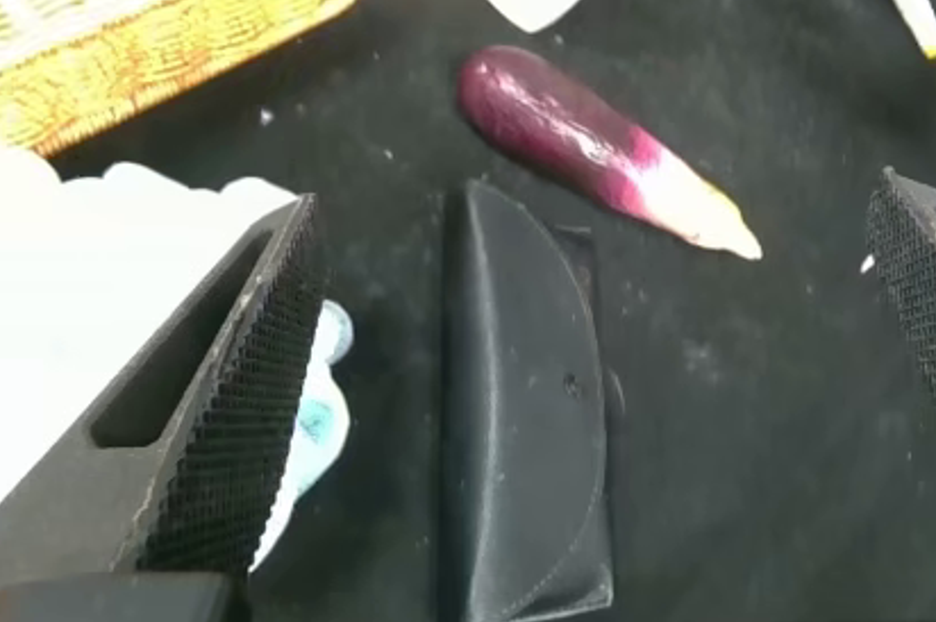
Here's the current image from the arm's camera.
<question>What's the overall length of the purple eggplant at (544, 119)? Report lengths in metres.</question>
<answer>Approximately 0.175m.</answer>
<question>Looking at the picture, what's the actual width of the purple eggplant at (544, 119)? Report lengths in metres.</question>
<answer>Approximately 0.039m.</answer>
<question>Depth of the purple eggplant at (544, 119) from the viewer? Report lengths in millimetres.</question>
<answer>Approximately 338mm.</answer>
